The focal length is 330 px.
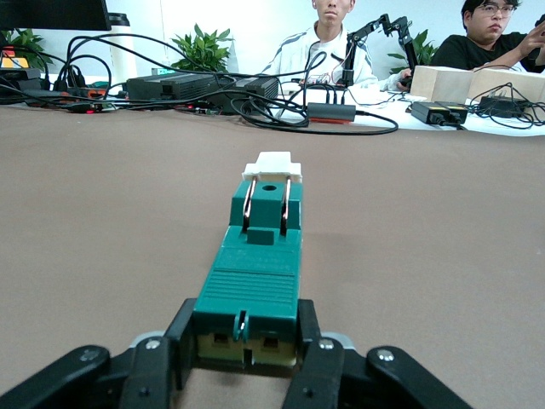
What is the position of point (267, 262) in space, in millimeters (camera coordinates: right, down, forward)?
(-3, 26, 161)

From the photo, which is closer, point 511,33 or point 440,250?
point 440,250

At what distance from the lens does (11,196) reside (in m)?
0.288

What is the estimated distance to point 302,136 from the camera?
51.0 centimetres

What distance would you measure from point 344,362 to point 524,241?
8.43 inches

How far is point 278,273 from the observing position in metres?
0.153

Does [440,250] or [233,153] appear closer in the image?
[440,250]

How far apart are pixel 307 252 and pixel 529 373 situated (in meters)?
0.128

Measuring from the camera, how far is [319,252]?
22.6cm

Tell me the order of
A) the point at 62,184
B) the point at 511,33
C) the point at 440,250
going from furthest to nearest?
the point at 511,33, the point at 62,184, the point at 440,250

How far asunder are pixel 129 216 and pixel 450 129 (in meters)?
0.569

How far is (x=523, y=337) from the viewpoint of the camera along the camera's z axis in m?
0.163

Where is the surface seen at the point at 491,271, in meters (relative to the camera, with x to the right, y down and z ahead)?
(0.140, 0.041, 0.212)

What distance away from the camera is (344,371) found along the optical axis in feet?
0.354

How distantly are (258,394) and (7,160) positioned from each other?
0.401m

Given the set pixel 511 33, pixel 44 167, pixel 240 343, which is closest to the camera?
pixel 240 343

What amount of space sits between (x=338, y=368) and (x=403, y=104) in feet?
2.924

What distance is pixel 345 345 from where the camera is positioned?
14.8cm

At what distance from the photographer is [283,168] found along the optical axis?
0.215 m

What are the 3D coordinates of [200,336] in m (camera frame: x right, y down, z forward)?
(-0.031, 0.054, 0.138)

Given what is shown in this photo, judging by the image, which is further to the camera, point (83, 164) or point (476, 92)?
point (476, 92)

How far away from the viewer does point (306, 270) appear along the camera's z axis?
0.207 meters

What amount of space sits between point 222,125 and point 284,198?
0.397 m
